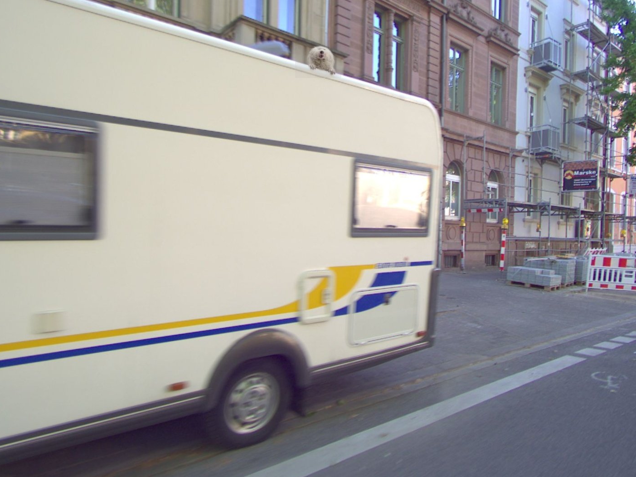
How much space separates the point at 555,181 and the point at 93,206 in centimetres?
2144

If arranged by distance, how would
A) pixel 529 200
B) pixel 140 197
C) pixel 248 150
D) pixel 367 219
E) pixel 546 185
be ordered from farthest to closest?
pixel 546 185 → pixel 529 200 → pixel 367 219 → pixel 248 150 → pixel 140 197

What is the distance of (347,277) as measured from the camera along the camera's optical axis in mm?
3751

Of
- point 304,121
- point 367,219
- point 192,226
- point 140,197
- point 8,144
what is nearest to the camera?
point 8,144

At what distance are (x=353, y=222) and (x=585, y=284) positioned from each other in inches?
492

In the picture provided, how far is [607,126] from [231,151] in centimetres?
2437

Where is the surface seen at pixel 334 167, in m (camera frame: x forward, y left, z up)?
(3.59, -0.13, 0.54)

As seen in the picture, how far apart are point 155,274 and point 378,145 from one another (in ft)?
6.97

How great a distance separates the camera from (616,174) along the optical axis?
925 inches

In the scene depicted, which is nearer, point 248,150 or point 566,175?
point 248,150

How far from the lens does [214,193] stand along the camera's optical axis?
2952 mm

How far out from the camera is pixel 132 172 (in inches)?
102

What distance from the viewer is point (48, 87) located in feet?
7.58

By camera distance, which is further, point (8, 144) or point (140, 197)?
point (140, 197)

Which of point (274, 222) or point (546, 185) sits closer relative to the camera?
point (274, 222)

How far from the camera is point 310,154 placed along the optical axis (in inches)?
135

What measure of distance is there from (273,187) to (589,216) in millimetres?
22623

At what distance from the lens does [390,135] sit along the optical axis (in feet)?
13.0

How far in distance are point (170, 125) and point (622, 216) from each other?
95.1 feet

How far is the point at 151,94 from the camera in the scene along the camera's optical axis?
2645mm

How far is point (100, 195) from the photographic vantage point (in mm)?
2488

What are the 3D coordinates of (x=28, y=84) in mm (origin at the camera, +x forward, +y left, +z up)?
(2257, 1469, 751)

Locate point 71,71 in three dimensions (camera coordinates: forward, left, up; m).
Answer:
(2.37, 1.31, 0.85)
